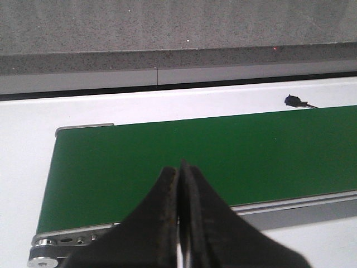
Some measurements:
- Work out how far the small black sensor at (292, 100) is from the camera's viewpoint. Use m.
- 0.560 meters
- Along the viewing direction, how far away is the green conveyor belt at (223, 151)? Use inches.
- 14.5 inches
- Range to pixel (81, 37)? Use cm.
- 53.3 centimeters
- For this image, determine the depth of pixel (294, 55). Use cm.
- 58.0 centimeters
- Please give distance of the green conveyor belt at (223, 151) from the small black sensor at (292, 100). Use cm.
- 27.1 centimeters
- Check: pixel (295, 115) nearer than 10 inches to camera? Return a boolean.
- False
